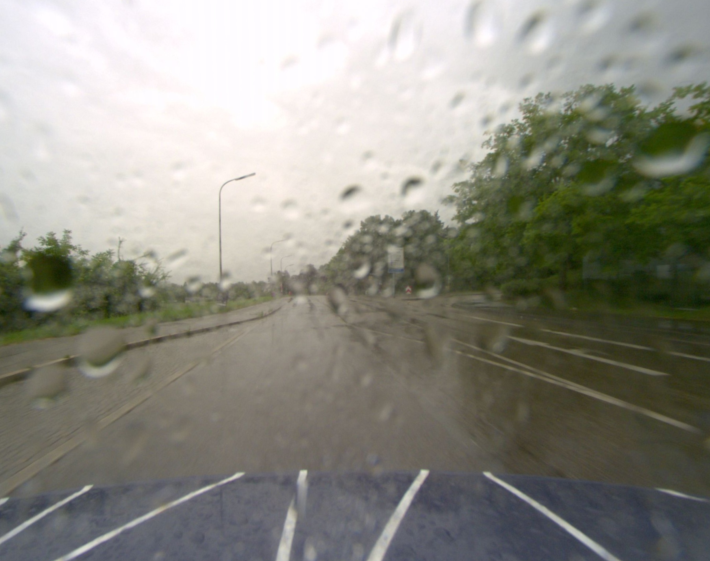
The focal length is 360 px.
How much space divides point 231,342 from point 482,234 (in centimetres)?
1814

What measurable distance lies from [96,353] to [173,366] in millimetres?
2958

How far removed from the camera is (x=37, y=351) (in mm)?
8358

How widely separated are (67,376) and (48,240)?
69.1ft

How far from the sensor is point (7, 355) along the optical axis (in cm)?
776

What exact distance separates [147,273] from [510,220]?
72.0ft

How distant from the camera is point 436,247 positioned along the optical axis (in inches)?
2737

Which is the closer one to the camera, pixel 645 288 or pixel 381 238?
pixel 645 288

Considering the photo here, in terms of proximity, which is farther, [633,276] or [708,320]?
[633,276]

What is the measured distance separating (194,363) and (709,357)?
10.1m

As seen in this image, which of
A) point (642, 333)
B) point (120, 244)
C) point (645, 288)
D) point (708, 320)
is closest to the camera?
point (642, 333)

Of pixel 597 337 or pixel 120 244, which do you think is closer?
pixel 597 337

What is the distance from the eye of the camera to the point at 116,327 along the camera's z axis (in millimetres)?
12262

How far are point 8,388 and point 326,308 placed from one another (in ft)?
63.9

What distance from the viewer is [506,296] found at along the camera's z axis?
1206 inches

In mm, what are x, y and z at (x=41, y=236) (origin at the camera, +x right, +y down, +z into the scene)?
(-21078, -2970, 21251)

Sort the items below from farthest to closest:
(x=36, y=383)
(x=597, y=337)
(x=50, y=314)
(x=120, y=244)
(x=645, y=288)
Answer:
(x=645, y=288), (x=120, y=244), (x=50, y=314), (x=597, y=337), (x=36, y=383)

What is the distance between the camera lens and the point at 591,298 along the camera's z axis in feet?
68.9

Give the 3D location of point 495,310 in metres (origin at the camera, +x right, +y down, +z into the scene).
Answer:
(6.88, 1.57, 19.43)

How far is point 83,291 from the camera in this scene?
54.1 feet

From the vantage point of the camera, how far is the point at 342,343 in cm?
952

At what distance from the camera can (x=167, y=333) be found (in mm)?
12151

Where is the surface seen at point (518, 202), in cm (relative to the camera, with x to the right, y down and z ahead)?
(934, -458, 2306)
